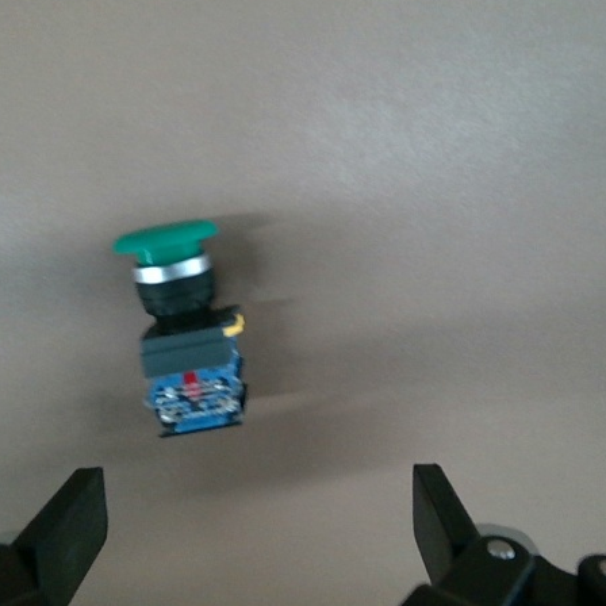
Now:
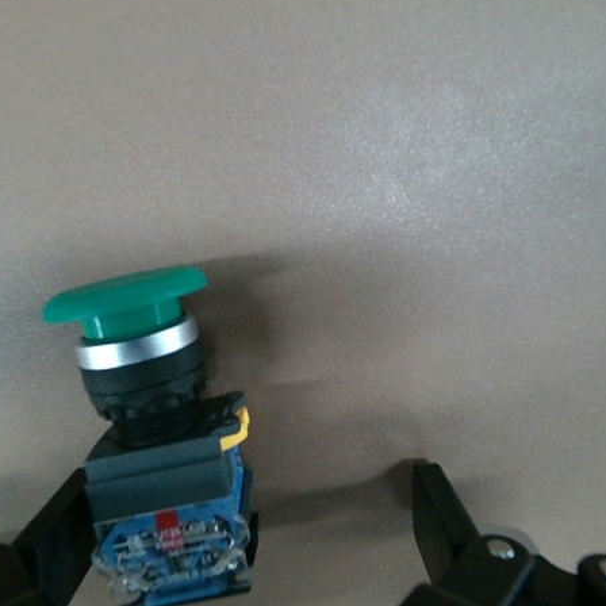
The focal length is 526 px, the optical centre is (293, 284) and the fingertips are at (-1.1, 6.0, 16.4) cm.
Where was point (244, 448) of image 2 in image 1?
[238, 342]
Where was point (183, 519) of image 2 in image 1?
[200, 378]
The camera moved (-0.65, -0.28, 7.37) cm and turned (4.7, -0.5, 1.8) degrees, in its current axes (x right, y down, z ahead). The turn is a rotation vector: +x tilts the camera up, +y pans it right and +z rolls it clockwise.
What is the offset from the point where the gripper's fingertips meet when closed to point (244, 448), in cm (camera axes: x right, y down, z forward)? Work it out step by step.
In image 1: (238, 342)
Lens distortion: small
With the camera's turn undone = (238, 342) rotated by (-4.7, 0.5, -1.8) degrees = (245, 388)
Shift in y = 388 - 448 = -60 px
Pixels from centre = 388 - 284 = 104 px
Depth = (focal length · move down - pixels from centre · move ahead) / shift = (526 · (-0.28) - 104 · 7.37) / (-60) = (-147.28 - 766.48) / (-60) = -913.76 / (-60) = 15.2 cm
Right of the camera = (x - centre x) · depth / focal length = (244 - 293) · 15.2 / 526 = -1.4 cm
Down from the camera = (y - centre y) · depth / focal length = (448 - 284) · 15.2 / 526 = 4.7 cm
Offset = (right, down, depth) - fingertips = (-1.4, 4.7, 15.2) - (-1.1, 6.0, 16.4) = (-0.3, -1.3, -1.2) cm
Between the fingers? maybe
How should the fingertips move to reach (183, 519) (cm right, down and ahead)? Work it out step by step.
In image 1: (200, 378)
Lens distortion: small
With the camera's turn undone = (200, 378) rotated by (-4.7, 0.5, -1.8) degrees = (207, 426)
Shift in y = 426 - 519 = -93 px
Pixels from centre = 426 - 284 = 142 px
Depth = (focal length · move down - pixels from centre · move ahead) / shift = (526 · (-0.28) - 142 · 7.37) / (-93) = (-147.28 - 1046.54) / (-93) = -1193.82 / (-93) = 12.8 cm
Right of the camera = (x - centre x) · depth / focal length = (183 - 293) · 12.8 / 526 = -2.7 cm
Down from the camera = (y - centre y) · depth / focal length = (519 - 284) · 12.8 / 526 = 5.7 cm
Offset = (right, down, depth) - fingertips = (-2.7, 5.7, 12.8) - (-1.1, 6.0, 16.4) = (-1.6, -0.3, -3.6) cm
Between the fingers? maybe
